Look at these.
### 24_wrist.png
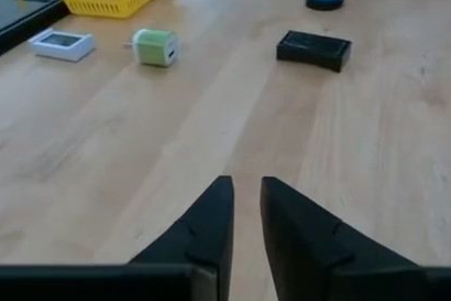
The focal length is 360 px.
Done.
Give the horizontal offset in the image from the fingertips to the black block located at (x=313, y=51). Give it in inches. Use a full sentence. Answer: The lateral shift required before the jaws line up with the black block located at (x=313, y=51) is 3.2 inches right.
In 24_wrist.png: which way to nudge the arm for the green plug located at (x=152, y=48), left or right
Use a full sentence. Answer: Relative to the end effector, the green plug located at (x=152, y=48) falls on the left.
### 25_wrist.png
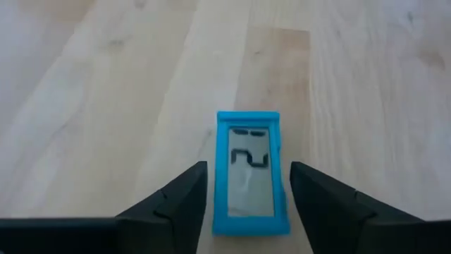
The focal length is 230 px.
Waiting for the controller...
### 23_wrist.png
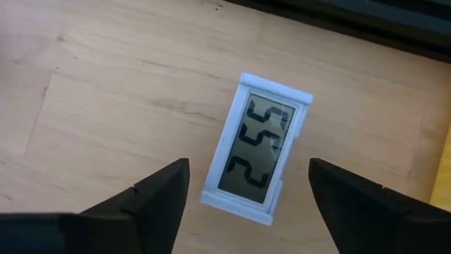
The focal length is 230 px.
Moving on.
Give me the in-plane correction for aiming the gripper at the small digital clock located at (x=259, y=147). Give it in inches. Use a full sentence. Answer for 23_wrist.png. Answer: The sideways and vertical offset from the gripper's axis to the small digital clock located at (x=259, y=147) is 0.1 inches right and 0.5 inches up.
